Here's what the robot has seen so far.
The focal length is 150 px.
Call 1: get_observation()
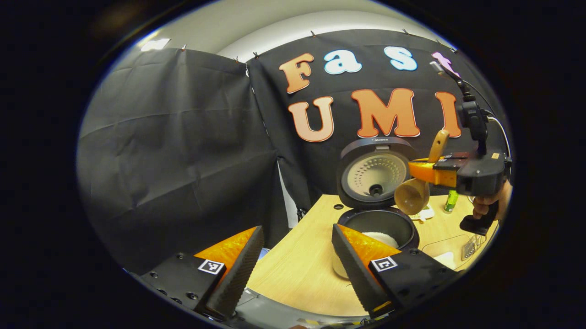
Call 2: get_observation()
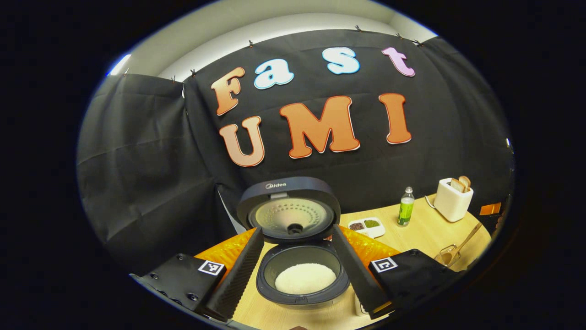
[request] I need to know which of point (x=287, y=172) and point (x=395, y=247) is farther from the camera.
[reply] point (x=287, y=172)
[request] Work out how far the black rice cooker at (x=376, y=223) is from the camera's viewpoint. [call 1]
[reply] 0.413 m
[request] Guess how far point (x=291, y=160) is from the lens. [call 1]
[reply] 1.180 m
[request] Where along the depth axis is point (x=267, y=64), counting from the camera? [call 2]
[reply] 0.685 m
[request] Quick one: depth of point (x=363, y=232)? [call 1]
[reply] 0.436 m
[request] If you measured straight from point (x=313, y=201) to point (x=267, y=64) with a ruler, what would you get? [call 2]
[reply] 0.918 m
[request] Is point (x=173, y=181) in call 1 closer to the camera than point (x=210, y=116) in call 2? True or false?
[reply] true
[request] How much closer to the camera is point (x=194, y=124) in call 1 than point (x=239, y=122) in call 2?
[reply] 0.246 m
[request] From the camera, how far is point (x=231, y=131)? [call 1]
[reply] 0.813 m
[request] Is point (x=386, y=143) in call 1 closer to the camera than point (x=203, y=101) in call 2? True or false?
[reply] true
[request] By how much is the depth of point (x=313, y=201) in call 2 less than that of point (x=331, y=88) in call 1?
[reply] 0.498 m
